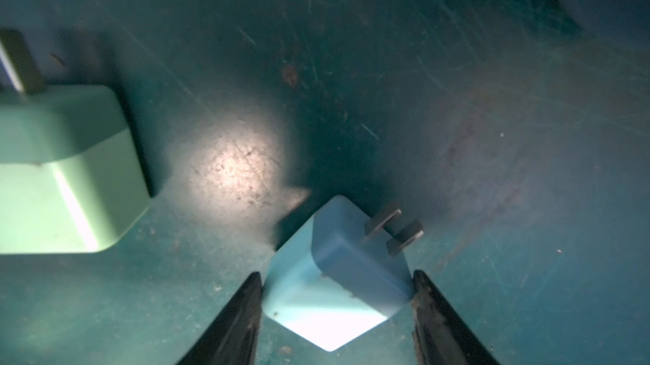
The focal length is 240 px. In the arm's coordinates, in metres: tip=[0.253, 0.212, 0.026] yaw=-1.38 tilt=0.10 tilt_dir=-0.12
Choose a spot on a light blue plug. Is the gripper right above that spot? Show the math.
Light blue plug: pixel (338, 277)
Going straight down, the gripper lands at: (340, 293)
Offset right in the picture ≈ -0.001 m
Offset up in the picture ≈ 0.019 m
Picture right, in the arm's axes = (cos(yaw), sin(yaw)) = (cos(-1.38), sin(-1.38)) = (0.190, -0.982)
Picture up, in the arm's axes = (-sin(yaw), cos(yaw)) = (0.982, 0.190)
Move = offset right × picture right + offset up × picture up = -0.001 × (0.190, -0.982) + 0.019 × (0.982, 0.190) = (0.018, 0.005) m
Goal = tip + move = (0.253, 0.212) + (0.018, 0.005) = (0.271, 0.217) m
Distance to move = √(0.018² + 0.005²) = 0.019 m
Lined up (within 0.02 m)? 0.019 < 0.02, so yes
